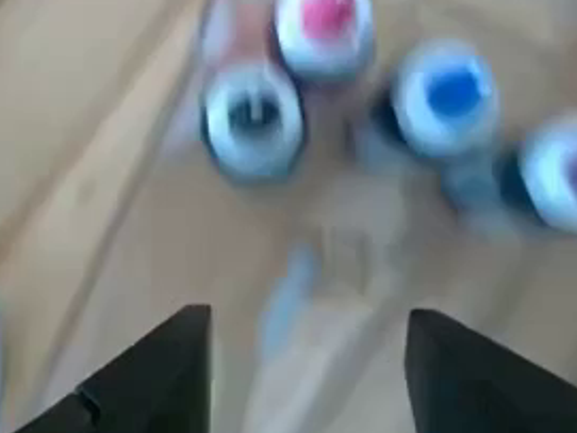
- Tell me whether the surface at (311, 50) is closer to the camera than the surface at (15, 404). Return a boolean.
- True
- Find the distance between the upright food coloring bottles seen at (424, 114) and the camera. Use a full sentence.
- The upright food coloring bottles seen at (424, 114) appears at a camera distance of 21.3 centimeters.
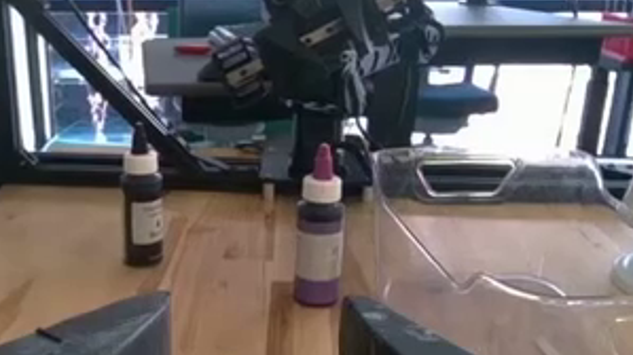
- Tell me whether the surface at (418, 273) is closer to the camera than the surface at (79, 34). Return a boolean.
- True
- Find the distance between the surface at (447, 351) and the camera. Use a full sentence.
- The surface at (447, 351) appears at a camera distance of 8.7 centimeters.
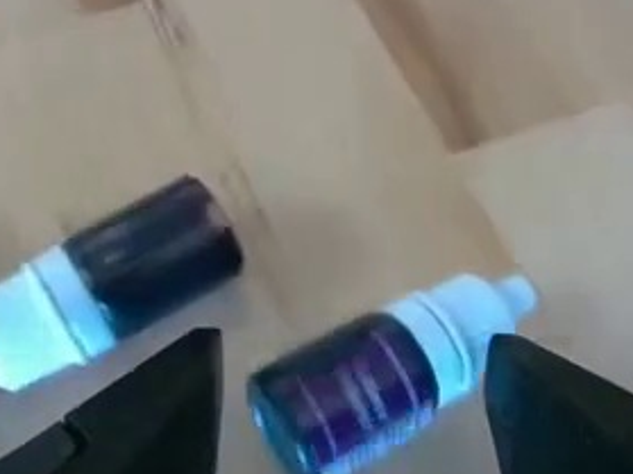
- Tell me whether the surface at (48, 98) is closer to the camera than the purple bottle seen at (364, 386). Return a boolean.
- False
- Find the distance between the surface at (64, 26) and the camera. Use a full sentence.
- The surface at (64, 26) appears at a camera distance of 17.9 centimeters.
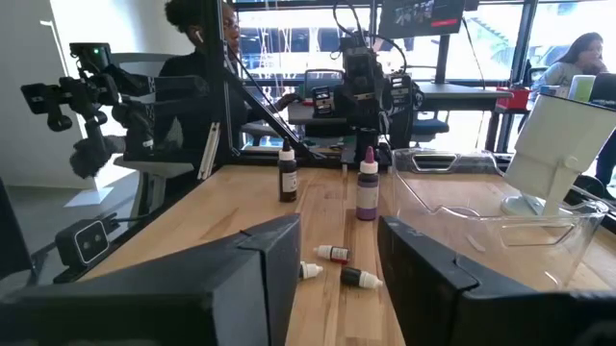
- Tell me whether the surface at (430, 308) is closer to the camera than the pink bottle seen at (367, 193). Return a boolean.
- True
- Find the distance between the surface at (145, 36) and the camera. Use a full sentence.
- The surface at (145, 36) appears at a camera distance of 323.0 centimeters.
